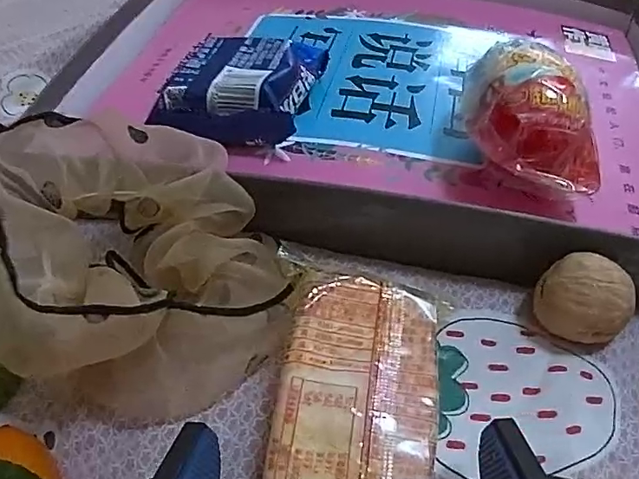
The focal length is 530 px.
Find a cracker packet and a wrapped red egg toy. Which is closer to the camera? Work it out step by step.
Cracker packet: pixel (350, 425), depth: about 11.8 cm
Wrapped red egg toy: pixel (541, 122), depth: about 16.9 cm
Depths: 11.8 < 16.9
Closer: cracker packet
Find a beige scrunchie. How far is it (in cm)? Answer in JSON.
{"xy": [107, 252], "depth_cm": 14.7}
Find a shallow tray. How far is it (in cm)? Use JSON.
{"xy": [498, 256], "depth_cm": 17.1}
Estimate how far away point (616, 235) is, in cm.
15.3
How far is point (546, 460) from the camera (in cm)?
13.8
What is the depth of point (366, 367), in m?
0.128
